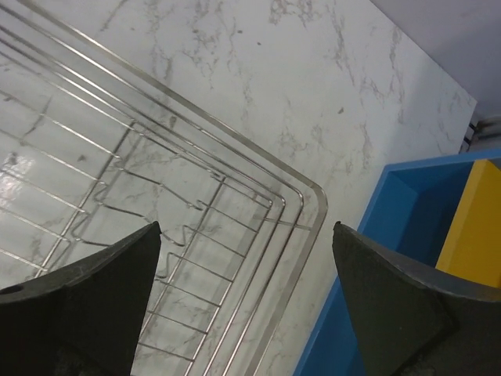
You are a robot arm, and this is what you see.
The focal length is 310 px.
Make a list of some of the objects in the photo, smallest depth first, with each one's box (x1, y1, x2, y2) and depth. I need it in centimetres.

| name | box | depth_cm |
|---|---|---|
| yellow box | [436, 160, 501, 287] | 29.3 |
| metal wire dish rack | [0, 1, 327, 376] | 31.5 |
| blue plastic bin | [294, 149, 501, 376] | 44.0 |

